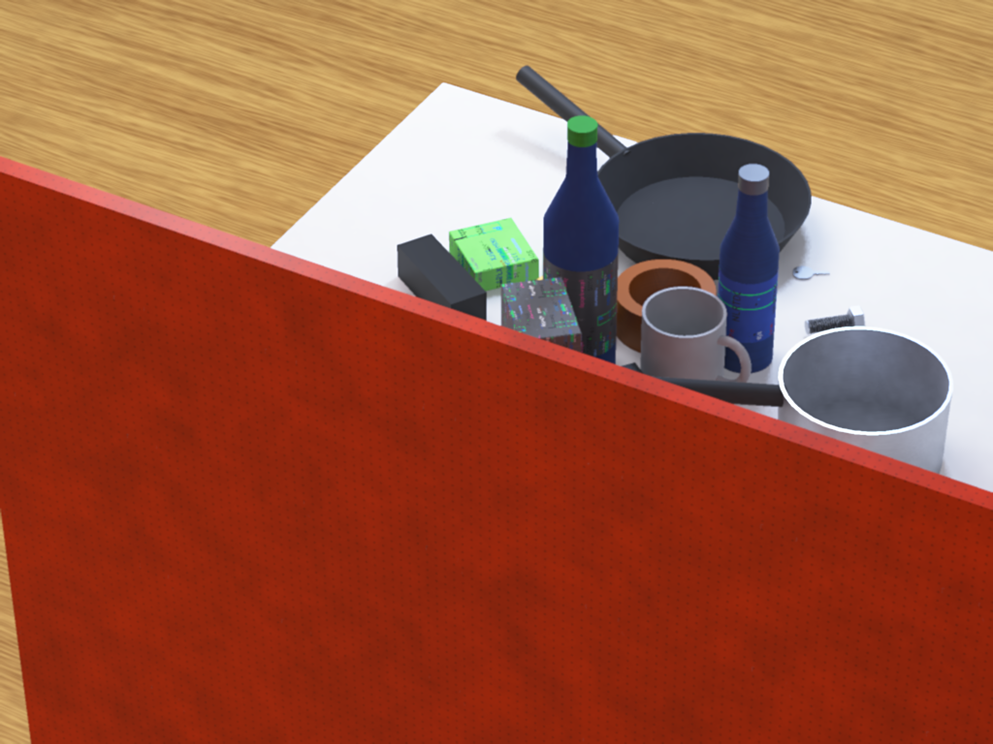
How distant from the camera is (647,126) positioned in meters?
5.05

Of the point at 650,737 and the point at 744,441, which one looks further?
the point at 650,737

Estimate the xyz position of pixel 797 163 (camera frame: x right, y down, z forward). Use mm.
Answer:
(460, -319, 4970)

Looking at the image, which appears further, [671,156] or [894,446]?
[671,156]

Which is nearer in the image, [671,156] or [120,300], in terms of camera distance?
[120,300]

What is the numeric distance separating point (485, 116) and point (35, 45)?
1.70 meters

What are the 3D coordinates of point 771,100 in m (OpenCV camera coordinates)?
(0.432, -0.427, 5.107)

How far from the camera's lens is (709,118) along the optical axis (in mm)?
5067

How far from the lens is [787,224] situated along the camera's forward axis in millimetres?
3538

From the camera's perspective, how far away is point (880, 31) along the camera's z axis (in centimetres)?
526.3

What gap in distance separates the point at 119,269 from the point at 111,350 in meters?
0.10

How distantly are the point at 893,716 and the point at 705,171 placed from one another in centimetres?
102.0

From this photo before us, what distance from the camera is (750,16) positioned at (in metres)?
5.30

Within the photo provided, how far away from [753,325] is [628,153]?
1.187ft

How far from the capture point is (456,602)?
9.661 feet

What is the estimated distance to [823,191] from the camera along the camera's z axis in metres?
4.91

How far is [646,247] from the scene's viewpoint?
11.532 feet
